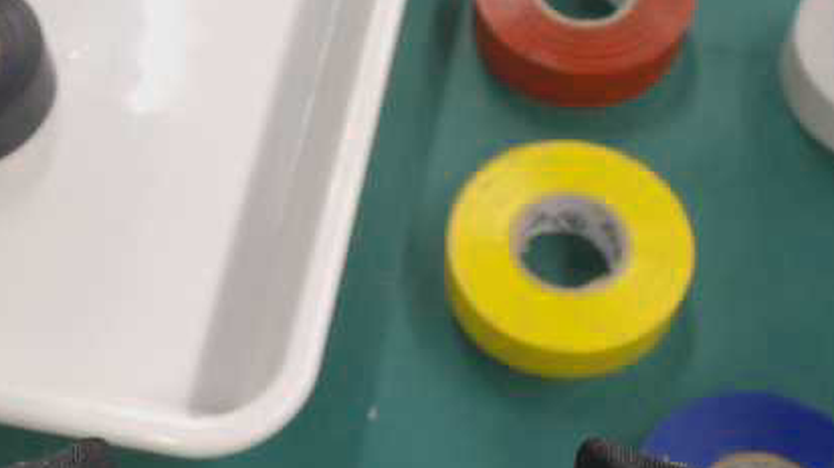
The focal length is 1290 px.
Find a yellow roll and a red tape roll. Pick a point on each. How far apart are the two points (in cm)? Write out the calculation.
Yellow roll: pixel (560, 186), depth ≈ 39.7 cm
Red tape roll: pixel (564, 61), depth ≈ 41.6 cm
Offset across the image ≈ 4.4 cm
Depth offset = 41.6 − 39.7 = 1.9 cm
Total distance = √(offset across the image² + depth offset²) = √(4.4² + 1.9²) = 4.8 cm
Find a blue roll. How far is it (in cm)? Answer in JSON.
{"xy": [772, 444], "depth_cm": 36.3}
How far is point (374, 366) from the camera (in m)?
0.392
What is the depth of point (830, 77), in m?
0.412
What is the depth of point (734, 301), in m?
0.400
